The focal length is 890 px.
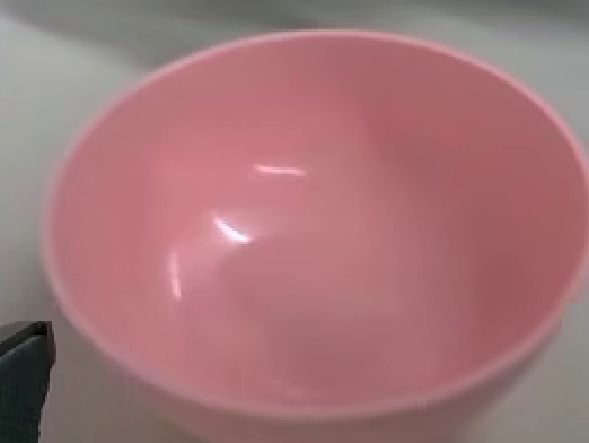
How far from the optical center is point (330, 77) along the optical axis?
0.867 feet

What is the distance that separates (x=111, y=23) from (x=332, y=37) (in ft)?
0.453

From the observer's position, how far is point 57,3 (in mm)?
377

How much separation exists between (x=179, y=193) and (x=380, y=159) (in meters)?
0.062

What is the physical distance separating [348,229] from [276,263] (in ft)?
0.081

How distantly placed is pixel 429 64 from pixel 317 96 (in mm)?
35

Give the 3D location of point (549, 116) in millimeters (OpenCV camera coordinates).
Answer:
(64, -26, 227)

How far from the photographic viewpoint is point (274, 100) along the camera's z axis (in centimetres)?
26.7

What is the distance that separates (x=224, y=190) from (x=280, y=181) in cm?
1.9

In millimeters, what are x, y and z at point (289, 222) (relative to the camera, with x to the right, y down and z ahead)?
(-1, 1, 273)

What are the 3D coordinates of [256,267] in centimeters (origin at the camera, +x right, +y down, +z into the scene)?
(-1.1, 1.4, 26.2)

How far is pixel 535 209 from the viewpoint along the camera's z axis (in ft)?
0.759

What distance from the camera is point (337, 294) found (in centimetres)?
25.3

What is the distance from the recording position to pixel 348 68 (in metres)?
0.262

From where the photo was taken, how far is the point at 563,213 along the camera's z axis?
219 millimetres

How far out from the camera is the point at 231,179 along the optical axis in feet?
0.887

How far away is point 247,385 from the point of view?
23.2cm

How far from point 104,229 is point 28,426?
14.6cm
